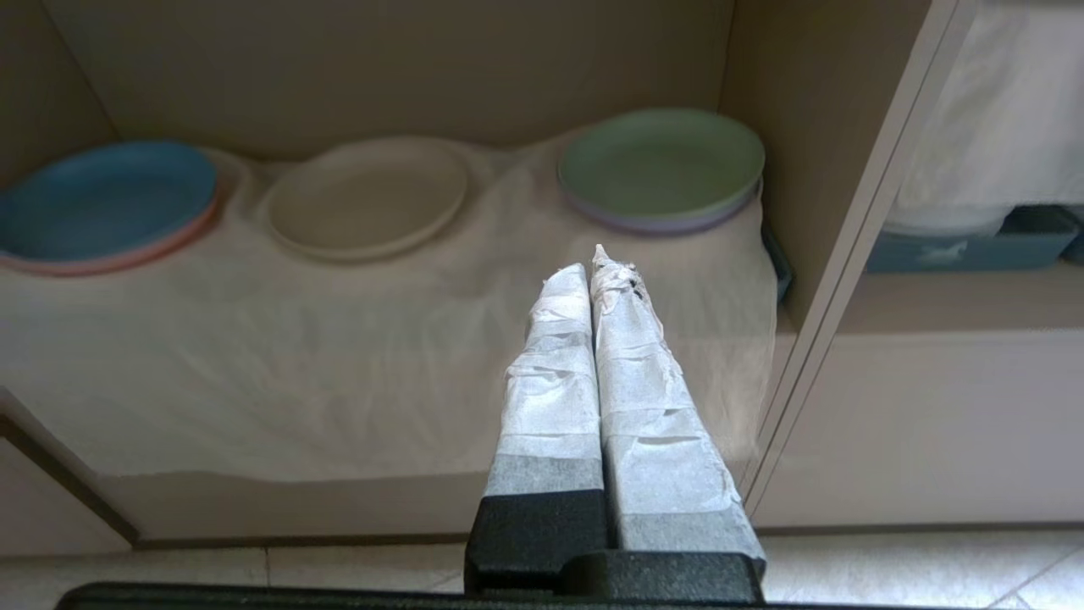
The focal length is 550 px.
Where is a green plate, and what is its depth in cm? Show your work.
Position in the image: (660, 170)
Edges: (558, 169), (761, 169)
Apparent size = 761 - 558 = 203 px
Real size: about 19.1 cm
Depth = focal length * real size / apparent size = 550 * 19.1 / 203 = 51.7 cm
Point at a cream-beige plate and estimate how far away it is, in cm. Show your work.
Position in the image: (362, 202)
Edges: (266, 217), (467, 183)
Apparent size = sqrt((467 - 266)^2 + (217 - 183)^2) = 204 px
Real size: about 20.0 cm
Depth = focal length * real size / apparent size = 550 * 20.0 / 204 = 53.9 cm
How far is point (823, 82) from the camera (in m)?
0.43
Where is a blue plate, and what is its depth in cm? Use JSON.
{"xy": [114, 197], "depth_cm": 56.2}
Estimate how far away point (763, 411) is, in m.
0.56
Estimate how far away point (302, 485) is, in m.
0.65
